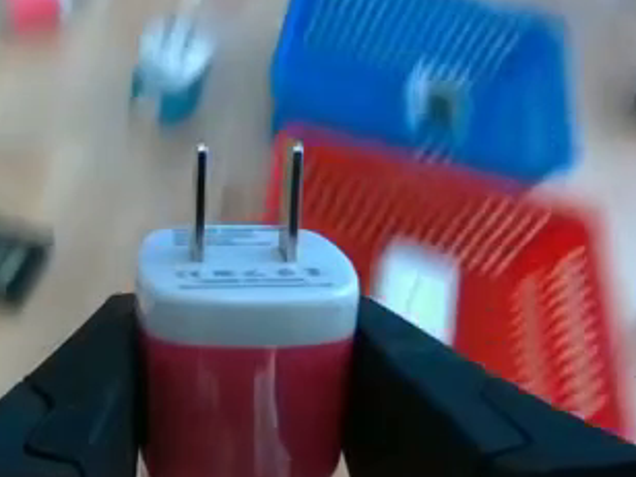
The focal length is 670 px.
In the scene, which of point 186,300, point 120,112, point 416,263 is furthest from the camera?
point 120,112

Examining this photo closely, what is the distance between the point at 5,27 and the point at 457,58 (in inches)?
10.54

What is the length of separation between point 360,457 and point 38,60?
0.331 meters

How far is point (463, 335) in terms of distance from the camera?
34.7 cm

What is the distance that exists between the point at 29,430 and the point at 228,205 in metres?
0.287

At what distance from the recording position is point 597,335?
311mm

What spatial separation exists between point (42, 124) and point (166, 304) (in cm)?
28.6

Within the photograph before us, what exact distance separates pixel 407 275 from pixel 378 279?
0.042 feet

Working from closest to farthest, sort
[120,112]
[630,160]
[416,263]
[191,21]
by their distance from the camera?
[416,263] < [120,112] < [191,21] < [630,160]

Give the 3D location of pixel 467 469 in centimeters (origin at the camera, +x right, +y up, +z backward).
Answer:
(1.3, -2.2, -6.8)

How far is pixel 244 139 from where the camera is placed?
1.217ft

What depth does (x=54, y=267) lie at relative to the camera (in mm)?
298

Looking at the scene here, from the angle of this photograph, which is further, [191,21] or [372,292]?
[191,21]

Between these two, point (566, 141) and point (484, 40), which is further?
point (484, 40)

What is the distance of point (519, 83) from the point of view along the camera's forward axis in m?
0.412

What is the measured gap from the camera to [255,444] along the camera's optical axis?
0.293 feet

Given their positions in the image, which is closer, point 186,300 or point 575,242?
point 186,300

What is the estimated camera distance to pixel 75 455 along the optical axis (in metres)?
0.059

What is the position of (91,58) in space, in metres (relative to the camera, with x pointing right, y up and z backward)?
(-0.129, 0.103, -0.365)

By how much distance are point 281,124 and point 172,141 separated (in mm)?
60

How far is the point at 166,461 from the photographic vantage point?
3.57 inches

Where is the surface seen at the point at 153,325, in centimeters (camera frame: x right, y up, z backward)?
(-2.2, -1.1, -8.6)

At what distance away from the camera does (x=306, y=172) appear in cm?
31.8
